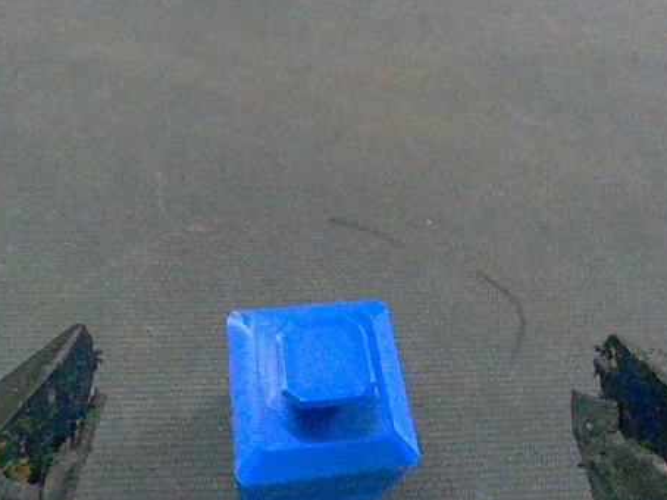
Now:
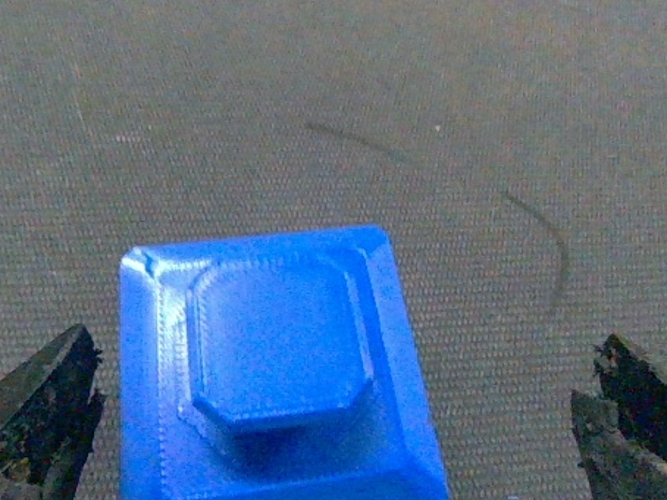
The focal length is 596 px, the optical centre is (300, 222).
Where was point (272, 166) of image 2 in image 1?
[305, 251]
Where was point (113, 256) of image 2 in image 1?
[191, 316]
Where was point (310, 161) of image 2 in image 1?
[333, 247]
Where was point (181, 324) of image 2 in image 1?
[269, 354]
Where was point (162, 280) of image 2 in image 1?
[255, 330]
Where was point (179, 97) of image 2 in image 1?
[236, 197]
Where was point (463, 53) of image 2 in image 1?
[449, 164]
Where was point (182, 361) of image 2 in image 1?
[270, 375]
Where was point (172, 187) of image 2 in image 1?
[233, 265]
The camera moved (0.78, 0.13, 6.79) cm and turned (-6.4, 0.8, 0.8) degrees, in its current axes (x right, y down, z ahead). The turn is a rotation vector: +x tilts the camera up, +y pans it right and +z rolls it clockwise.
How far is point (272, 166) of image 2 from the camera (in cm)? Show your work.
In image 1: (305, 251)
Lens distortion: small
Corrected for the turn = (305, 251) rotated by (6.4, -0.8, -0.8) degrees = (297, 184)
Shift in x = 297 - 272 = 25 px
Pixels from centre = 297 - 300 = -3 px
Depth = (focal length × move right - pixels from centre × move ahead) / shift = (596 × 0.78 - (-3) × 6.79) / 25 = (464.88 - (-20.37)) / 25 = 485.25 / 25 = 19.4 cm
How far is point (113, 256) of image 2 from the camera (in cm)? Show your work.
In image 1: (191, 316)
Lens distortion: small
Corrected for the turn = (191, 316) rotated by (6.4, -0.8, -0.8) degrees = (185, 250)
Shift in x = 185 - 113 = 72 px
Pixels from centre = 185 - 300 = -115 px
Depth = (focal length × move right - pixels from centre × move ahead) / shift = (596 × 0.78 - (-115) × 6.79) / 72 = (464.88 - (-780.85)) / 72 = 1245.73 / 72 = 17.3 cm
